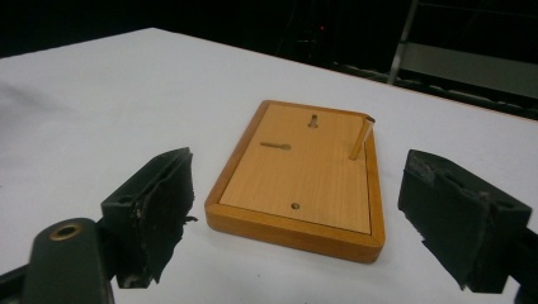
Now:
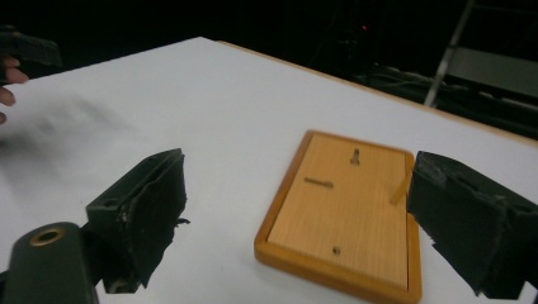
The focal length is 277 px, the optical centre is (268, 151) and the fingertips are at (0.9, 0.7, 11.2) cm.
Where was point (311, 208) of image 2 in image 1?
[267, 169]
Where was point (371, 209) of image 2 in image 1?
[330, 165]
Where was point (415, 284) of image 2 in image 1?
[378, 230]
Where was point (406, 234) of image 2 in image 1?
[367, 185]
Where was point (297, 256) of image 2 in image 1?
[253, 214]
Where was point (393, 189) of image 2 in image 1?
[351, 146]
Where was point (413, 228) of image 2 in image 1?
[373, 179]
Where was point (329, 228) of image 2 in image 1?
[287, 186]
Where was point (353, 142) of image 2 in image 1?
[310, 109]
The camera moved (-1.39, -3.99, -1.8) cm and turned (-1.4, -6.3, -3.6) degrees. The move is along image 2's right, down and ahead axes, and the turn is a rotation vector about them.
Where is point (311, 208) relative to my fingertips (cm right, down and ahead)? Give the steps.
Same point in image 1: (267, 169)
Lens distortion: small
Corrected for the turn = (267, 169) rotated by (1.4, 6.3, 3.6) degrees = (297, 163)
Disparity in y = 163 − 208 = -45 px
Pixels from centre = 163 − 151 = 12 px
Depth = (focal length × move down − pixels from centre × move ahead) ÷ disparity = (277 × (-3.99) − 12 × (-1.8)) ÷ (-45) = (-1105.23 − (-21.6)) ÷ (-45) = -1083.63 ÷ (-45) = 24.1 cm
Right of the camera = (x − centre x) × depth ÷ focal length = (311 − 268) × 24.1 ÷ 277 = 3.7 cm
Down from the camera = (y − centre y) × depth ÷ focal length = (208 − 151) × 24.1 ÷ 277 = 5.0 cm
From the fingertips = (right, down, depth) − fingertips = (3.7, 5.0, 24.1) − (0.9, 0.7, 11.2) = (2.8, 4.3, 12.9) cm
Between the fingers? no
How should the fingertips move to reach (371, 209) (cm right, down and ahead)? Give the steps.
Same point in image 1: (330, 165)
Lens distortion: small
Corrected for the turn = (330, 165) rotated by (1.4, 6.3, 3.6) degrees = (362, 164)
Disparity in y = 164 − 209 = -45 px
Pixels from centre = 164 − 151 = 13 px
Depth = (focal length × move down − pixels from centre × move ahead) ÷ disparity = (277 × (-3.99) − 13 × (-1.8)) ÷ (-45) = (-1105.23 − (-23.4)) ÷ (-45) = -1081.83 ÷ (-45) = 24.0 cm
Right of the camera = (x − centre x) × depth ÷ focal length = (371 − 268) × 24.0 ÷ 277 = 8.9 cm
Down from the camera = (y − centre y) × depth ÷ focal length = (209 − 151) × 24.0 ÷ 277 = 5.0 cm
From the fingertips = (right, down, depth) − fingertips = (8.9, 5.0, 24.0) − (0.9, 0.7, 11.2) = (8.0, 4.3, 12.8) cm
Between the fingers? no
